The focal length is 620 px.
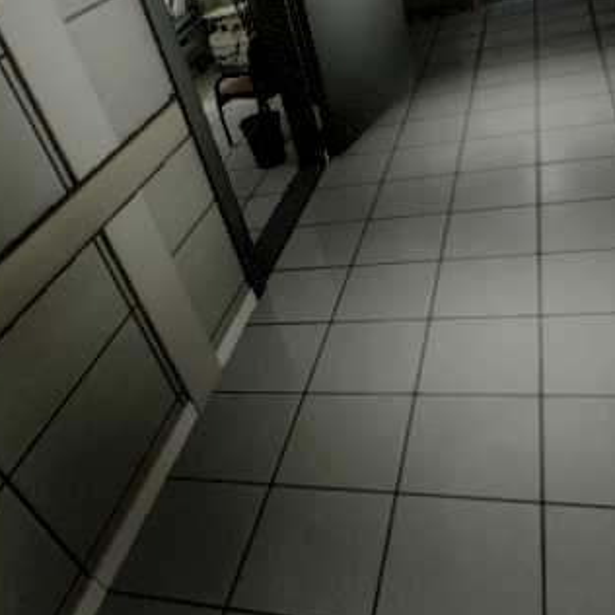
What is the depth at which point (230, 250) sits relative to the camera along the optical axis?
10.7ft

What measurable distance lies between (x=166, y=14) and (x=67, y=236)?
124 cm

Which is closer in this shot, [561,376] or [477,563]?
[477,563]

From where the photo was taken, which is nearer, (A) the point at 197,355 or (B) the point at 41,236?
(B) the point at 41,236

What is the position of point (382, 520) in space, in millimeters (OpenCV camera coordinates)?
(265, 755, 2170)

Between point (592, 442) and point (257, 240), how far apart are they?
2424 mm

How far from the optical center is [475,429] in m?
2.39

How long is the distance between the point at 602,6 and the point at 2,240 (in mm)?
6209

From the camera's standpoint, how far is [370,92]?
4986 mm

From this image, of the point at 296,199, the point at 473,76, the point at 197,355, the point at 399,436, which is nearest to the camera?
the point at 399,436

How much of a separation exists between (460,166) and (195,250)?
2.08m

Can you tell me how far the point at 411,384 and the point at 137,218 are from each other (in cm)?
133

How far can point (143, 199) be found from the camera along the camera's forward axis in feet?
8.28

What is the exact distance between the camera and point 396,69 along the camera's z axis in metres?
5.29

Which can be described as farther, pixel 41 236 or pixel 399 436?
pixel 399 436

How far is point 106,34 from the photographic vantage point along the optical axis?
2407 mm

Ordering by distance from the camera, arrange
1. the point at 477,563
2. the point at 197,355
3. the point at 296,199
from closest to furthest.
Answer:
the point at 477,563, the point at 197,355, the point at 296,199

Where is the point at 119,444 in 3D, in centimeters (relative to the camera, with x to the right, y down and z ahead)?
(-71, 53, 236)

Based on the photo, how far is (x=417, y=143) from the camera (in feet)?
15.2

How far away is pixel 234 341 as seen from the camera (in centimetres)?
322

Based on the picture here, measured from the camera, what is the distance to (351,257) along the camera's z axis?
361cm

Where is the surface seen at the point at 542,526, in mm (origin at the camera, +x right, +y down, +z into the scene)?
(766, 717, 1999)

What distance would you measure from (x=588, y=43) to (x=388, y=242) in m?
3.19
